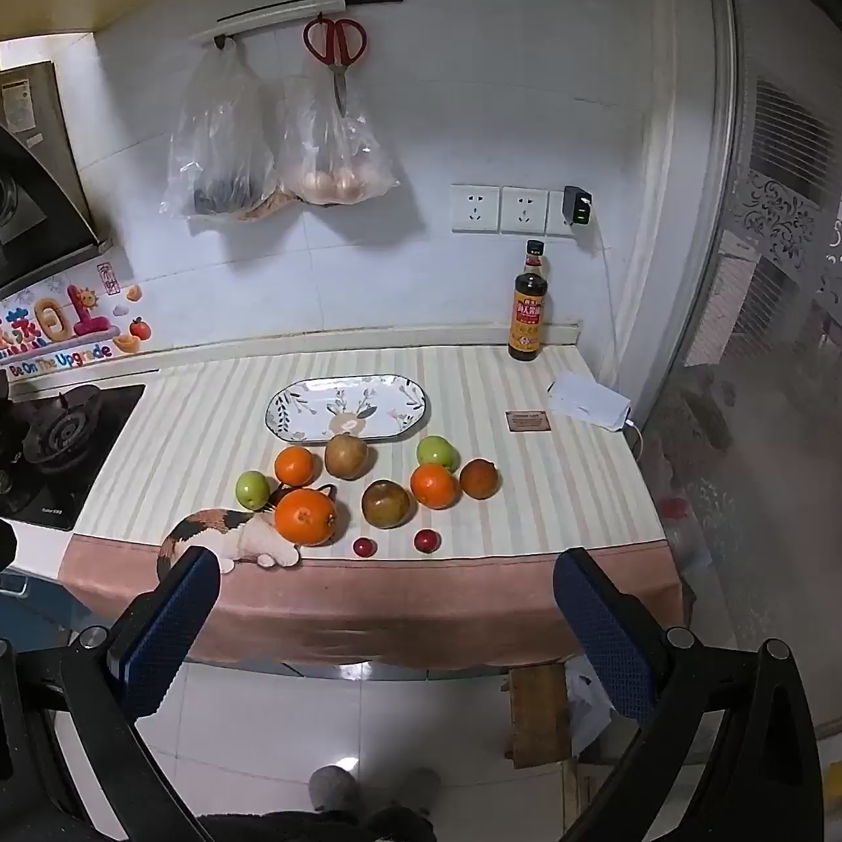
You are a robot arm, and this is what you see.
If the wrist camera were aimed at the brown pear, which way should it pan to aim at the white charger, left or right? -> Right
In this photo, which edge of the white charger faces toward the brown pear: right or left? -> Left
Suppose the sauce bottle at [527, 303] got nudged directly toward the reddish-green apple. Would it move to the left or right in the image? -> Left
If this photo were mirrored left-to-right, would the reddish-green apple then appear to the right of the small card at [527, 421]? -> Yes
